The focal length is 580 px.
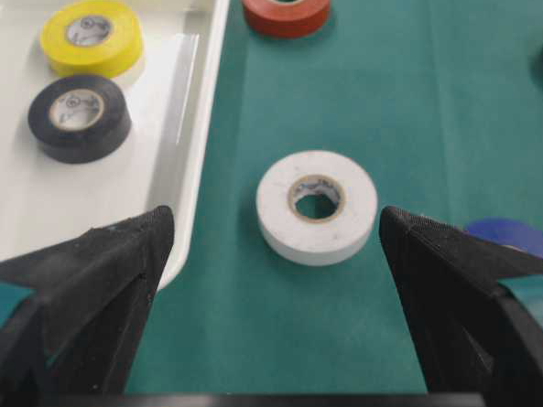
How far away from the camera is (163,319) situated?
1.151ft

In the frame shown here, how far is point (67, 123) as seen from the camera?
0.417m

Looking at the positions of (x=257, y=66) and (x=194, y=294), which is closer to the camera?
(x=194, y=294)

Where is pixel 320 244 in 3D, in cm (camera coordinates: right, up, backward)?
(3.0, -2.5, -35.4)

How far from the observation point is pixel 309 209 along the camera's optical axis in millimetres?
387

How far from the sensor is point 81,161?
1.336ft

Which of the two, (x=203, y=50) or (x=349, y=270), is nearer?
(x=349, y=270)

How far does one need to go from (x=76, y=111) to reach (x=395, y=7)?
10.75 inches

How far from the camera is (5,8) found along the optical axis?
49.1cm

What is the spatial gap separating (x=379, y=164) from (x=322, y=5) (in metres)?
0.147

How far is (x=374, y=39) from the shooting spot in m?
0.470

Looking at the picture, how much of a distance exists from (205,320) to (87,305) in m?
0.249

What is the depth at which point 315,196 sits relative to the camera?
1.286ft

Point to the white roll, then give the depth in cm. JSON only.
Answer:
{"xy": [316, 205], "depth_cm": 38.9}

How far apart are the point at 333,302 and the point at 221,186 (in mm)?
112

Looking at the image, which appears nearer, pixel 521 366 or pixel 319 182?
pixel 521 366

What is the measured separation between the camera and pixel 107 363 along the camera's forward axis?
12.7 centimetres

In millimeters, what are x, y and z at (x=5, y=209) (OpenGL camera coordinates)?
(-178, -4, -390)
